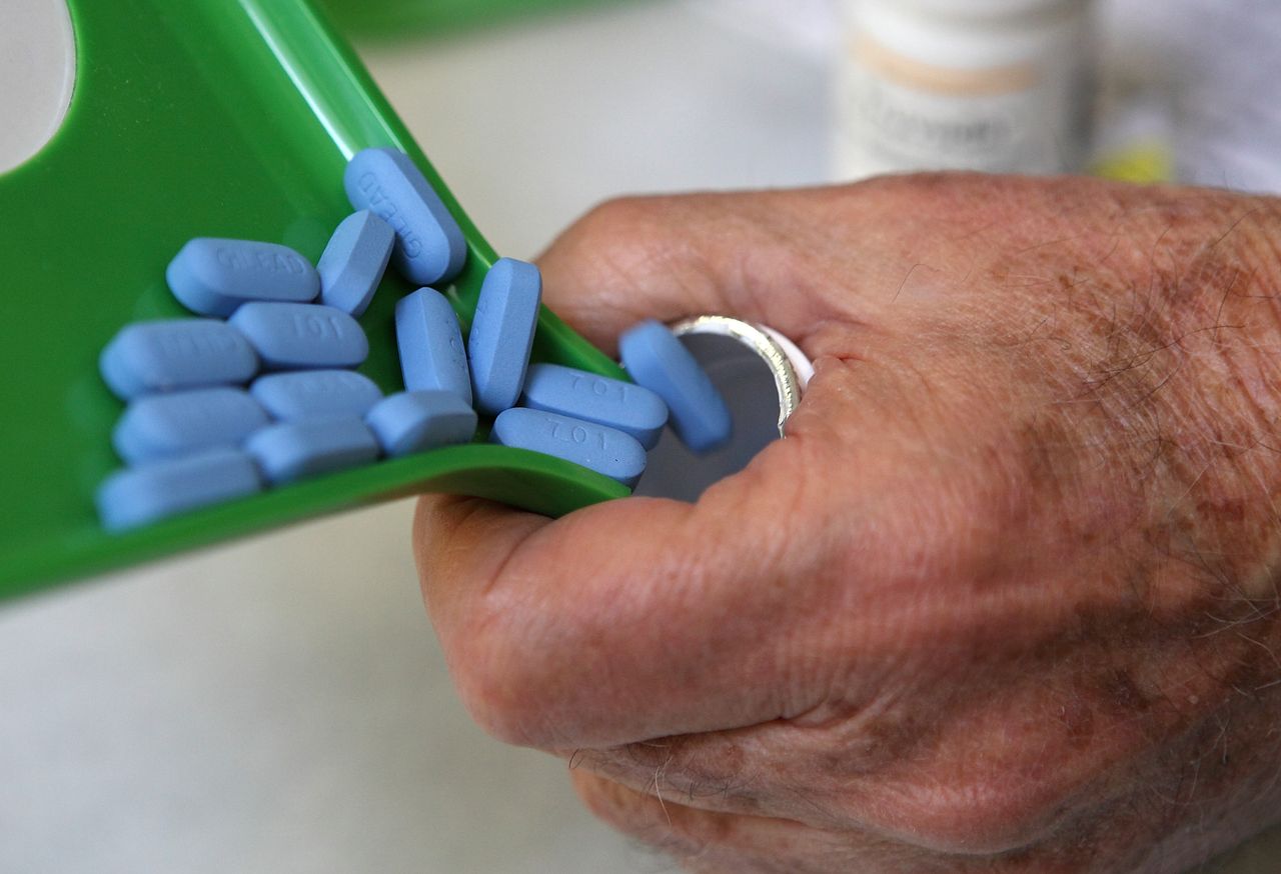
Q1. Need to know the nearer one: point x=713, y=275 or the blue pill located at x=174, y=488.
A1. the blue pill located at x=174, y=488

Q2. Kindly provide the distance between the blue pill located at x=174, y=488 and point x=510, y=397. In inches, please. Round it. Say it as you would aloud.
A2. two inches

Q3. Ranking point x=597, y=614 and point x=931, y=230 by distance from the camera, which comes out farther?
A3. point x=931, y=230

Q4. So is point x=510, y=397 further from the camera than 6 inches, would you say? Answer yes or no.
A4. yes

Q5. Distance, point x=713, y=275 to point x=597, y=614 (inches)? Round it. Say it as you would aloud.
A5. three inches

